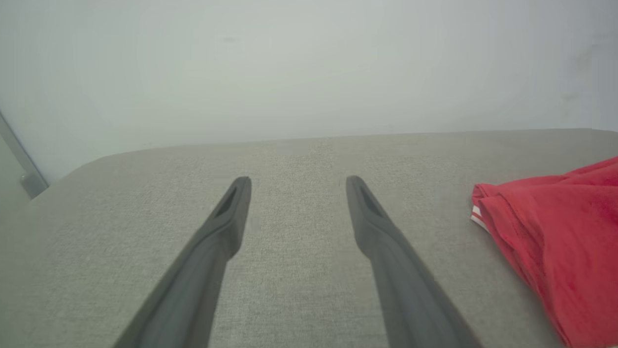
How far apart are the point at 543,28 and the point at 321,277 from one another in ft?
2.37

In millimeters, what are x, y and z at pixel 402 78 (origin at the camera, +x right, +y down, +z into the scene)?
(217, -224, 551)

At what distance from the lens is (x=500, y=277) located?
0.20 metres

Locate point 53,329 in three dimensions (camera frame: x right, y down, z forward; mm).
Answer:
(-200, 122, 175)

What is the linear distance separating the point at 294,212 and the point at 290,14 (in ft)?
1.37

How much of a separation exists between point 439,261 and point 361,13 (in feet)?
1.58

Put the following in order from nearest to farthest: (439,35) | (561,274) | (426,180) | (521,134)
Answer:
(561,274)
(426,180)
(521,134)
(439,35)

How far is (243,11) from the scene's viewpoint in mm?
463

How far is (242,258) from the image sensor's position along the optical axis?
223 mm

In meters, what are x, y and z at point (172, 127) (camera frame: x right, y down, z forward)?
(-0.345, -0.117, 0.598)

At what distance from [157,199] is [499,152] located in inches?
19.59

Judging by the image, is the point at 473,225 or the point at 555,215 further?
the point at 473,225

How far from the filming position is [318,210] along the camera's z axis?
269 millimetres

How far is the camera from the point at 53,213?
11.56 inches

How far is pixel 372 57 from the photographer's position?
524mm

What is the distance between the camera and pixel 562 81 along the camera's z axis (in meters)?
0.57

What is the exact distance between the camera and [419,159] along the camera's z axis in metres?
0.35

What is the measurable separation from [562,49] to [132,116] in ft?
3.44

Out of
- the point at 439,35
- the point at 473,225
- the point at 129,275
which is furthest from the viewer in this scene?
the point at 439,35

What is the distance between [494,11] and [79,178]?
33.30 inches

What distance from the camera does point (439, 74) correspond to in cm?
54.9

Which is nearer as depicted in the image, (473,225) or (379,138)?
(473,225)

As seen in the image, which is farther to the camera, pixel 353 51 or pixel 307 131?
pixel 307 131
